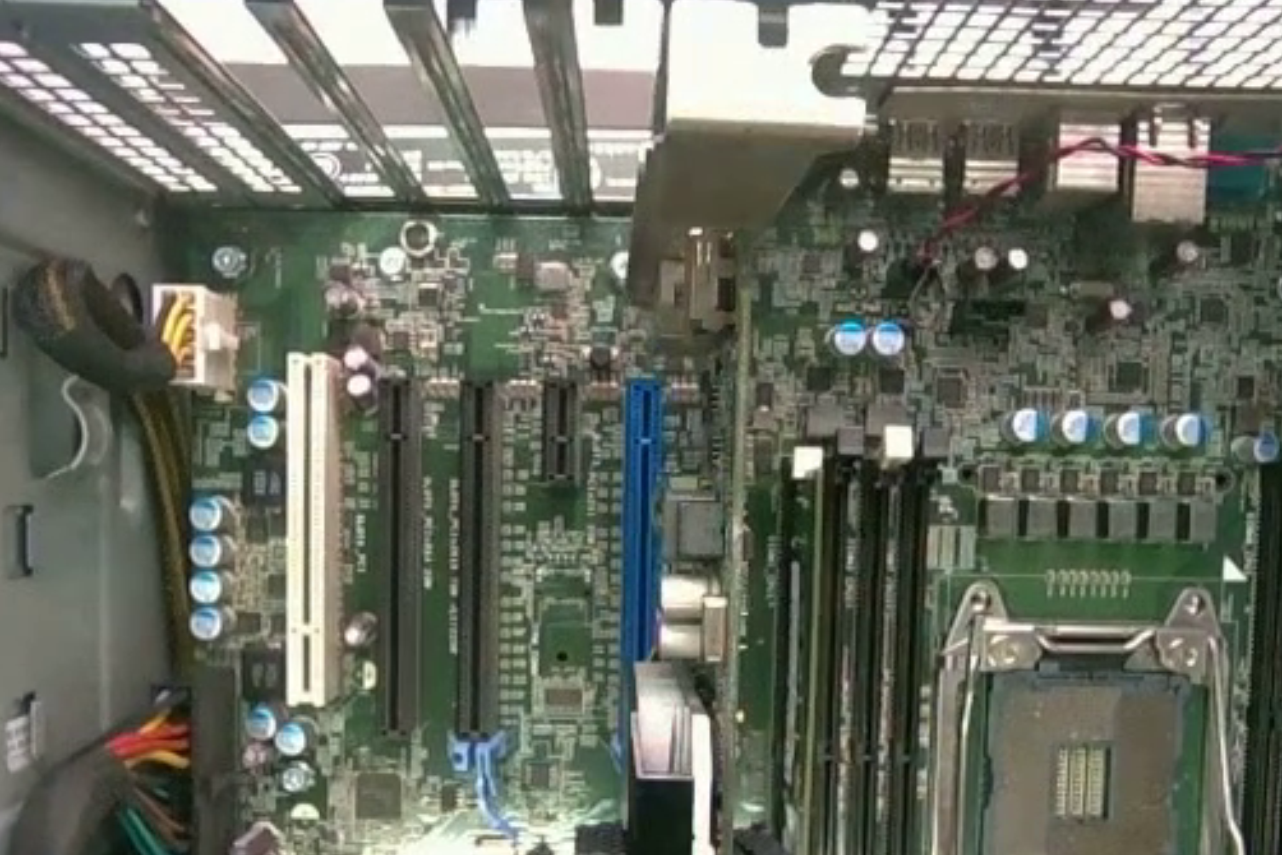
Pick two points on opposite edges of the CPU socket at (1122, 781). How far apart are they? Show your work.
Actual size ~ 7.8 cm
Opposite edges: (934, 776), (1230, 784)
Size in the image = sqrt((1230 - 934)**2 + (784 - 776)**2) = 296 px
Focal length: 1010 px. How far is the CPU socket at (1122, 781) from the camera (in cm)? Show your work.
Distance from the camera = focal length * actual size / size in the image = 1010 * 7.8 / 296 = 26.6 cm
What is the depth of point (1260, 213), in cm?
25.3
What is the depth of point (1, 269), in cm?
18.9
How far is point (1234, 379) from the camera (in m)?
0.26
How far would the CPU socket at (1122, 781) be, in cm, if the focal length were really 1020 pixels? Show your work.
Distance from the camera = focal length * actual size / size in the image = 1020 * 7.8 / 296 = 26.9 cm
